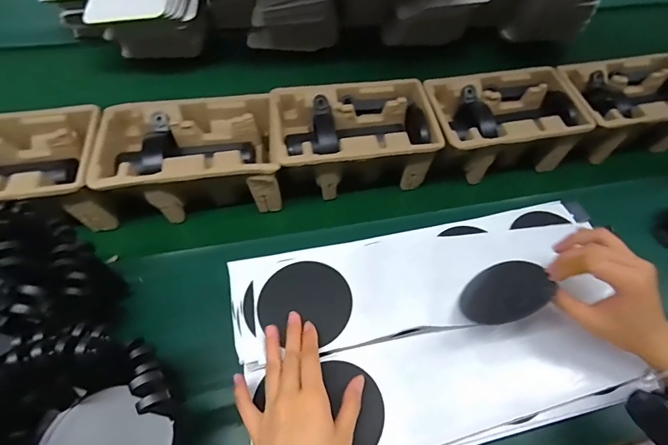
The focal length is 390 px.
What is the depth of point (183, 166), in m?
0.499
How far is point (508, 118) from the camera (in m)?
0.565
